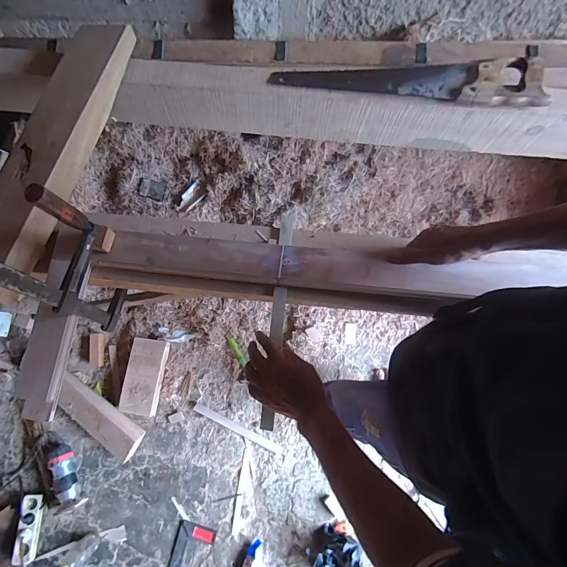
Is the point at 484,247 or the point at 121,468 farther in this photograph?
the point at 121,468

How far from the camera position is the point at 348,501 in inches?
14.72

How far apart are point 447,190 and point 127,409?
1378 mm

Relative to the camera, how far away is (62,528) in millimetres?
1030

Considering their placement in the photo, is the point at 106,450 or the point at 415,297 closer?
the point at 415,297

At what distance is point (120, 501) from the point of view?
3.535ft

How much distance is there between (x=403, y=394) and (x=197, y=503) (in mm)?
944

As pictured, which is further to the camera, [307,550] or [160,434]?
[160,434]

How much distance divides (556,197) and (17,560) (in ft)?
7.640

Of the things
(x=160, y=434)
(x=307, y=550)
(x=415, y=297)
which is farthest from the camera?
(x=160, y=434)

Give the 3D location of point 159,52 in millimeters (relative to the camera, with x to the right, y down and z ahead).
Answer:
(-306, -557, 835)

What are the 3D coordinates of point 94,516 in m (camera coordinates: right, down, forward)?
(-0.647, 0.796, 1.049)

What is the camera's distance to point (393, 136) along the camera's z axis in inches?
32.13

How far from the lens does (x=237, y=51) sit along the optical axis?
2.694 feet

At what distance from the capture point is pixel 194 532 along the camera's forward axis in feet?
3.480

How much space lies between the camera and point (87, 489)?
1.066 metres

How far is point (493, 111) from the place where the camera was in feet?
2.413

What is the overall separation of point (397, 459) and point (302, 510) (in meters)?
0.734

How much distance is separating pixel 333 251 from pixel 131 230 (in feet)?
1.269

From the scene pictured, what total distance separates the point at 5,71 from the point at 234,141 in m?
0.571

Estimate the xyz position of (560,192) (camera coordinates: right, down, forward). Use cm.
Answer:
(105.0, -34.0, 145.8)

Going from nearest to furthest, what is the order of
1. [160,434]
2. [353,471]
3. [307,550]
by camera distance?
[353,471] < [307,550] < [160,434]

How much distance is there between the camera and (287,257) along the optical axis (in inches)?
24.04
